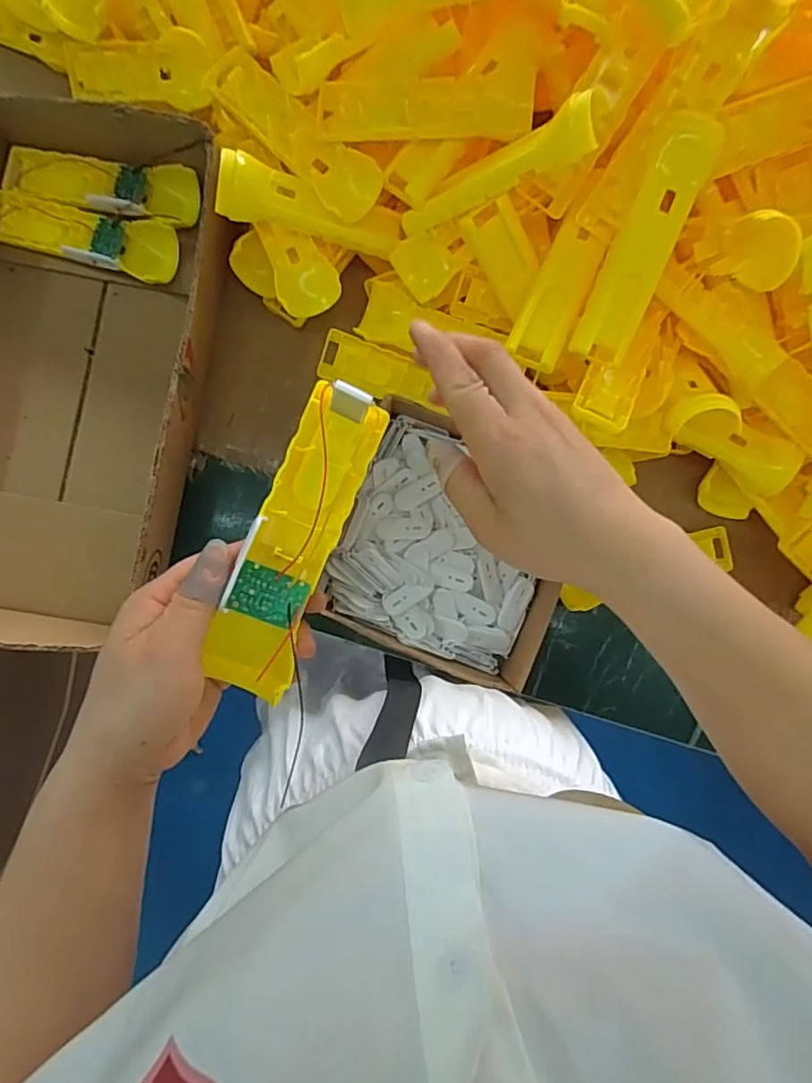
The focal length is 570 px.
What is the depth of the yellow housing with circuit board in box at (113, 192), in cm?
50.5
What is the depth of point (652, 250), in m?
0.402
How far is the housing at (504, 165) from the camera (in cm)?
42.4
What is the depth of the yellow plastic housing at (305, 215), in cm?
47.2
